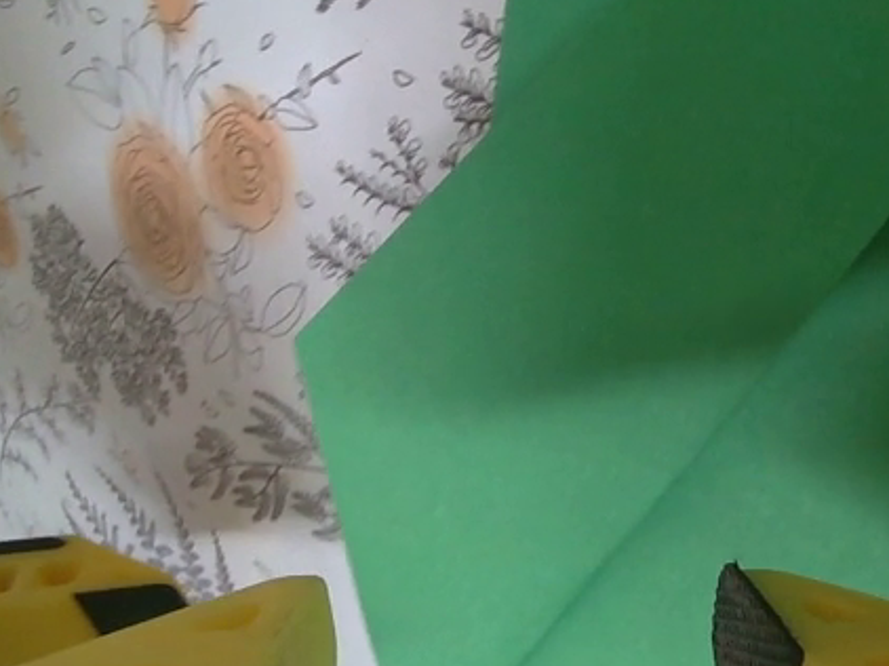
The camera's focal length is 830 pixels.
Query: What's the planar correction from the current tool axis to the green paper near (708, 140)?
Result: It's 2.1 cm to the right and 4.8 cm up in the gripper's frame.
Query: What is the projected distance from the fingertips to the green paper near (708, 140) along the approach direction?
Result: Looks like 2.4 cm.
